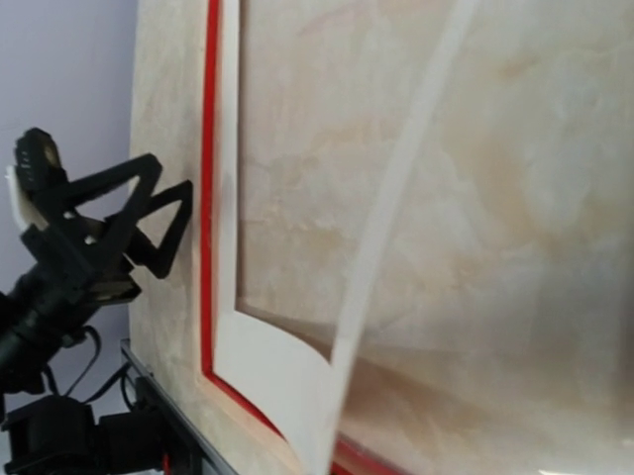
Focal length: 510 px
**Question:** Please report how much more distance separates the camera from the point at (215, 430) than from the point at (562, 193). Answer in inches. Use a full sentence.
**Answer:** The additional distance from the camera to the point at (215, 430), beyond the point at (562, 193), is 9.5 inches.

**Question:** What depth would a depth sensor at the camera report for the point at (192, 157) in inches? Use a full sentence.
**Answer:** The estimated depth of the point at (192, 157) from the camera is 16.3 inches.

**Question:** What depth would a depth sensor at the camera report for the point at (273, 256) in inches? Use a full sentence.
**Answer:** The point at (273, 256) has a depth from the camera of 11.7 inches.

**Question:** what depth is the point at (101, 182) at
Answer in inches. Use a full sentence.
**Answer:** From the viewpoint of this photo, the point at (101, 182) is 11.5 inches away.

